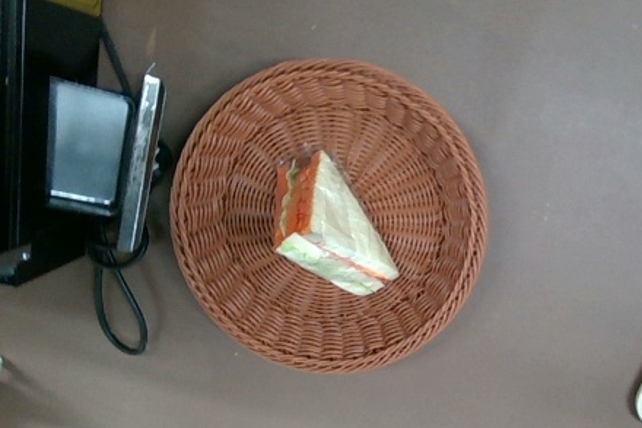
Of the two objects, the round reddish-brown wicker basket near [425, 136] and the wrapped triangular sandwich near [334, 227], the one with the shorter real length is the wrapped triangular sandwich.
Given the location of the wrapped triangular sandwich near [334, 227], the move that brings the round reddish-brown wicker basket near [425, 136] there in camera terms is 0.078 m left, 0.087 m down and 0.047 m back.
